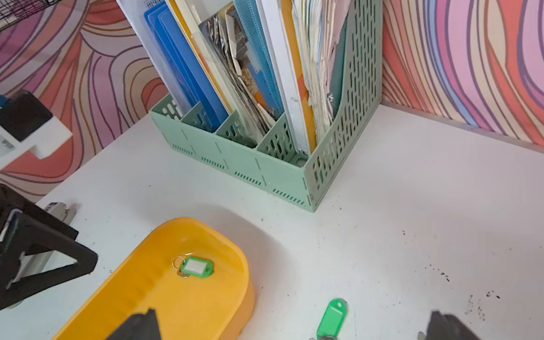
Operator: Tell me if point 282,231 is beyond 70 cm from the camera. True or false?
Robot: False.
Operator: what depth is point 262,318 at
Round it. Reply in plain English.
Robot: Roughly 39 cm.
Operator: Could you tell me how far apart point 465,299 and point 474,144 really are? Round it. Reply in plain English.
Robot: 23 cm or so.
Operator: Would you say point 370,292 sits under 60 cm away from the camera? True or false?
Robot: True.
Operator: the depth at point 483,53? Round it. Reply in plain English.
Robot: Depth: 42 cm.
Operator: What's the range from the camera to point 387,165? Round it. Reply in plain English.
Robot: I'd estimate 47 cm.
Operator: Which is closer: point 465,299, point 474,144? Reply in plain English.
Robot: It's point 465,299.
